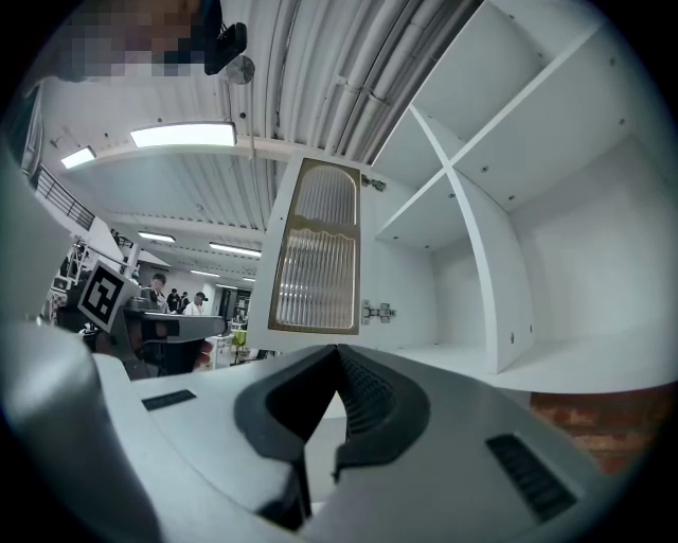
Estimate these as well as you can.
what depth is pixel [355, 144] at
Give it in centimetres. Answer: Around 97.3cm
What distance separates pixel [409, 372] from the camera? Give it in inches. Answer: Around 2.6in
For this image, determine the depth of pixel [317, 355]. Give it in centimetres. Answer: Around 9.0cm
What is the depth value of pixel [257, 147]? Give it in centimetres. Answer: Around 116.7cm
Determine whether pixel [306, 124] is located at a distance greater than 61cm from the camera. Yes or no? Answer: Yes
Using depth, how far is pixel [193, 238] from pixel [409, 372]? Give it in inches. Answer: Around 175.5in
